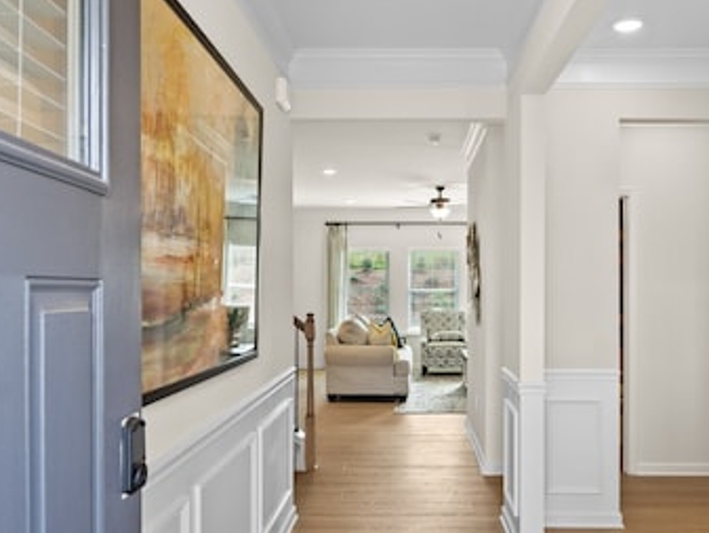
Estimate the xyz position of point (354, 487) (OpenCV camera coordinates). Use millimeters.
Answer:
(6, 1472, 4327)

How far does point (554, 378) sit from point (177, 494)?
2412 millimetres

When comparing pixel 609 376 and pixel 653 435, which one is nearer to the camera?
pixel 609 376

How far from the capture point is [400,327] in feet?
35.8

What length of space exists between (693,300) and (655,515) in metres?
1.54

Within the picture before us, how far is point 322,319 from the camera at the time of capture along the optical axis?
1079 cm

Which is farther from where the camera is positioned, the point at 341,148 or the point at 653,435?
the point at 341,148

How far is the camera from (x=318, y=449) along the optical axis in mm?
5400

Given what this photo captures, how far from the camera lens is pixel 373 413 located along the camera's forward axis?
22.6 ft

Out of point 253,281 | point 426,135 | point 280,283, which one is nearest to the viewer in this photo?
point 253,281

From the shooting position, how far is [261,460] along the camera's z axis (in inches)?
114

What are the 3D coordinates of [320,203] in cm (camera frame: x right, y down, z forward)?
(-50, -96, 1022)

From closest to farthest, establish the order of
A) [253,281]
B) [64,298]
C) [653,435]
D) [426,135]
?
[64,298]
[253,281]
[653,435]
[426,135]

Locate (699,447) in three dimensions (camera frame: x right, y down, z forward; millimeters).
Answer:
(2392, 1255, 4382)

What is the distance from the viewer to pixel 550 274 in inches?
145

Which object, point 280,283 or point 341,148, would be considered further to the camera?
point 341,148

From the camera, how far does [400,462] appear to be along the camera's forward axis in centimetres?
496

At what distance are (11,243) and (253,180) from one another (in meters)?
2.15

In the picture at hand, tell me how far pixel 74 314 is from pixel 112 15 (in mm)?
431

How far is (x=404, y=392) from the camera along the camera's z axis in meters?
7.59

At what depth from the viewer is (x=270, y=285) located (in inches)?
129

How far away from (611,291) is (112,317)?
321 centimetres

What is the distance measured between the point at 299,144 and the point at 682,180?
10.7 ft
